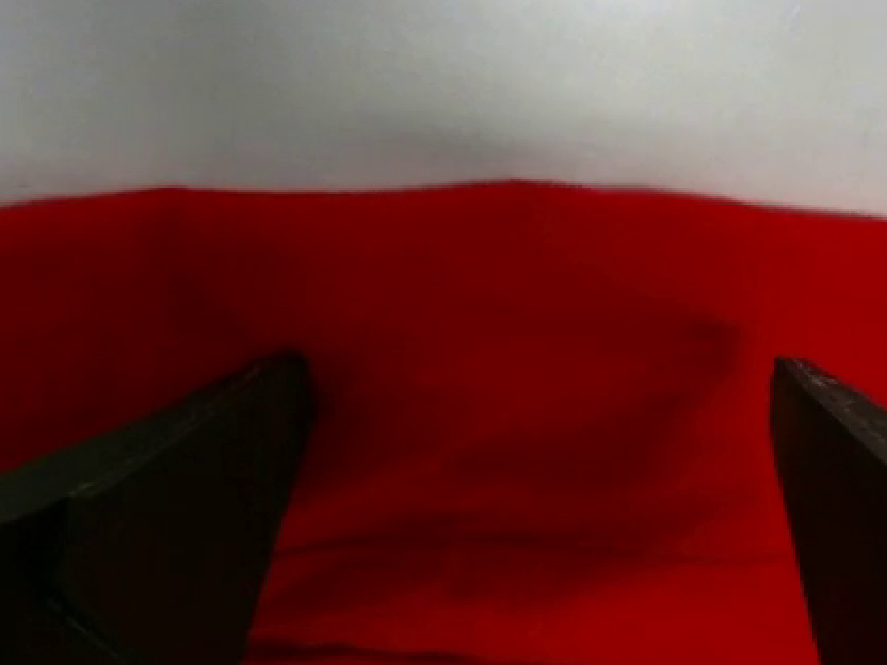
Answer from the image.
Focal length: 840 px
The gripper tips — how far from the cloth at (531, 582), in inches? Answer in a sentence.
From the end effector fingertips to the cloth at (531, 582) it is 1.9 in.
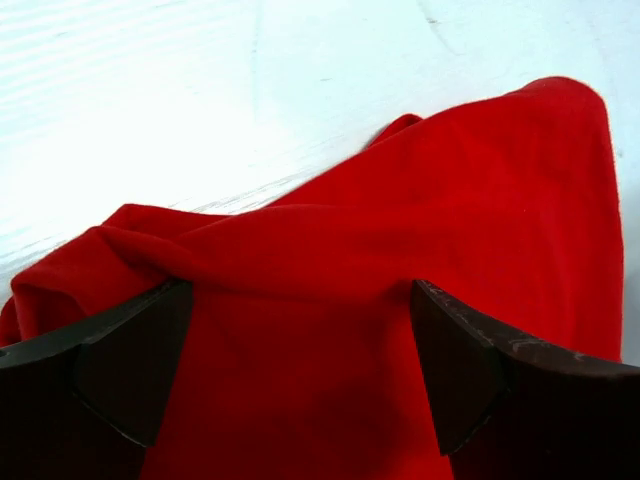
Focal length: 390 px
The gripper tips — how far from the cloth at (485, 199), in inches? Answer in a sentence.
From the end effector fingertips to the cloth at (485, 199) it is 3.6 in.
